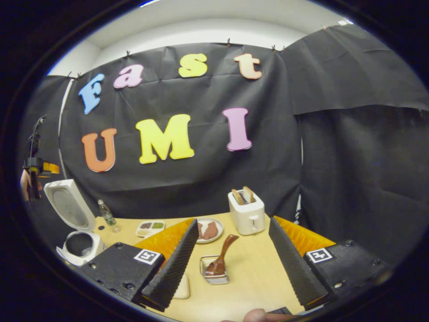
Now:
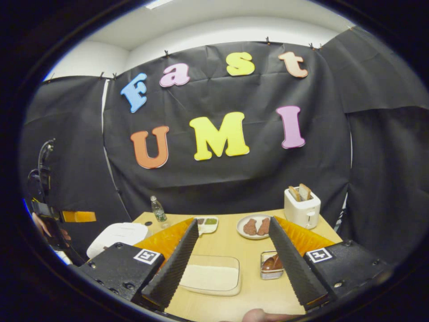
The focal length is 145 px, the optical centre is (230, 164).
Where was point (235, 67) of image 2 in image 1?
[187, 69]
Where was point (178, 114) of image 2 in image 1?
[126, 116]
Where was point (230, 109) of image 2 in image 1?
[177, 111]
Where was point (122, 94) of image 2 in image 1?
[79, 95]
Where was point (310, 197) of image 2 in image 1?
[253, 200]
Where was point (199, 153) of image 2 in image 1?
[144, 156]
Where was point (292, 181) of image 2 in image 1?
[238, 184]
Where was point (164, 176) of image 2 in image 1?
[112, 180]
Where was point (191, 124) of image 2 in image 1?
[137, 126]
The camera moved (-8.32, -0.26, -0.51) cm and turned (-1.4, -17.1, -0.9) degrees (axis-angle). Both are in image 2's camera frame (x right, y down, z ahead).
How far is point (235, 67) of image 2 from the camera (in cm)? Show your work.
Match in image 1: (187, 69)
Lens distortion: too large to triangulate
Estimated depth ~ 83.6 cm
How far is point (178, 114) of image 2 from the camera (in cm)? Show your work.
Match in image 1: (126, 116)
Lens distortion: too large to triangulate
Estimated depth ~ 87.6 cm
